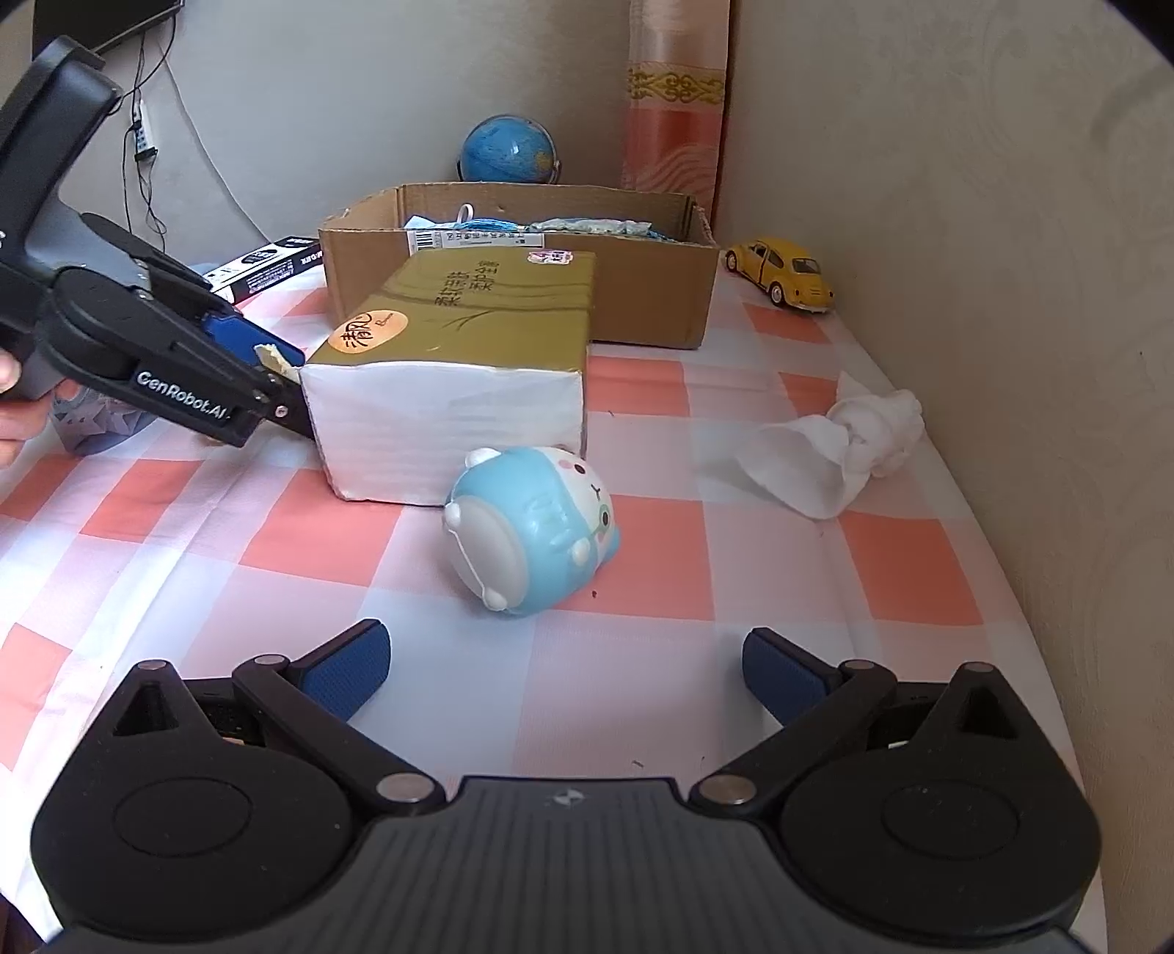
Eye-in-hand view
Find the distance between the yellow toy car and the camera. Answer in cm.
The camera is 36.3 cm from the yellow toy car.
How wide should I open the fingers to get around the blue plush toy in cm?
Looks like 4.6 cm.
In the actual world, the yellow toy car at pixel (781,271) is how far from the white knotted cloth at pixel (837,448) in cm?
Just about 23.8 cm.
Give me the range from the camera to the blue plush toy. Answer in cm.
Roughly 13.7 cm.
